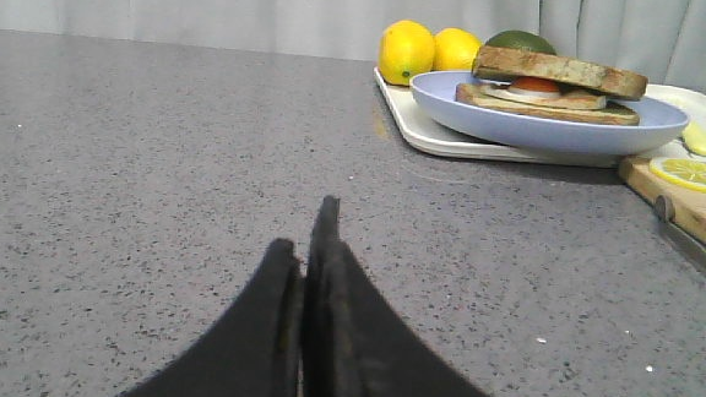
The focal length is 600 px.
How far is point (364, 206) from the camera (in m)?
0.375
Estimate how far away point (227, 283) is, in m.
0.287
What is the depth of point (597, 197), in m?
0.421
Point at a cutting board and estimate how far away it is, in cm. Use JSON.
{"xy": [634, 168], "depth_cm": 43.8}
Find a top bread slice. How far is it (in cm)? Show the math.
Location: (500, 64)
Endpoints: (474, 60), (647, 85)
Size in pixels = sqrt((647 - 474)^2 + (85 - 60)^2) = 175 px
Actual size ≈ 13.9 cm
Depth = focal length * actual size / size in pixels = 600 * 13.9 / 175 = 47.7 cm
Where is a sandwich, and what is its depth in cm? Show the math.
Location: (527, 82)
Endpoints: (472, 74), (633, 100)
Size in pixels = sqrt((633 - 472)^2 + (100 - 74)^2) = 163 px
Actual size ≈ 13.7 cm
Depth = focal length * actual size / size in pixels = 600 * 13.7 / 163 = 50.4 cm
